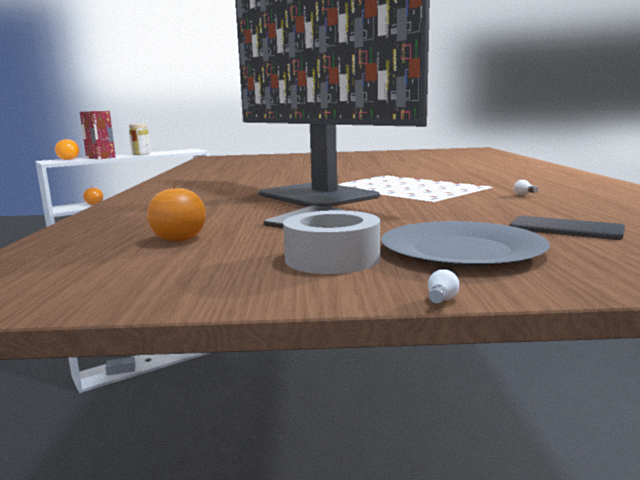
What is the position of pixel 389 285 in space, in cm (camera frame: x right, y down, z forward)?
(7.2, 4.7, 53.6)

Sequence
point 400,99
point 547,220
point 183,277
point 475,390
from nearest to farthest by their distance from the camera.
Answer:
point 183,277 → point 547,220 → point 400,99 → point 475,390

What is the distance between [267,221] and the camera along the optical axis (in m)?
0.809

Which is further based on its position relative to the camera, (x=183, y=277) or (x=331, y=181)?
(x=331, y=181)

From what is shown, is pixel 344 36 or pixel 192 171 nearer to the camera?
pixel 344 36

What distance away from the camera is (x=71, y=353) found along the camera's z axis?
1.517ft

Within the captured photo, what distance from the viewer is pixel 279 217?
833mm

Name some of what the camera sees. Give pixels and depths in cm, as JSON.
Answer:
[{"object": "plate", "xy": [465, 242], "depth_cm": 67.2}, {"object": "monitor", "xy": [332, 76], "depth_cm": 95.2}]

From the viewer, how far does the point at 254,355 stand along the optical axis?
221.5cm

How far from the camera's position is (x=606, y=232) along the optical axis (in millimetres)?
683

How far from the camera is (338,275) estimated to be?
57.1 cm

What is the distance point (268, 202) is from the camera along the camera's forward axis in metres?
1.007

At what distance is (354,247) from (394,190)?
548mm

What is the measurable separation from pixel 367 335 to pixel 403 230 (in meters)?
0.271

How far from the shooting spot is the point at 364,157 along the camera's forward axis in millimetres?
1761

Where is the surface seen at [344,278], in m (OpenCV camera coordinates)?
(0.026, 0.042, 0.561)

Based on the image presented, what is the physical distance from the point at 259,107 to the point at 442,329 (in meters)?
0.839

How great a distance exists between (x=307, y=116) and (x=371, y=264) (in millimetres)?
524
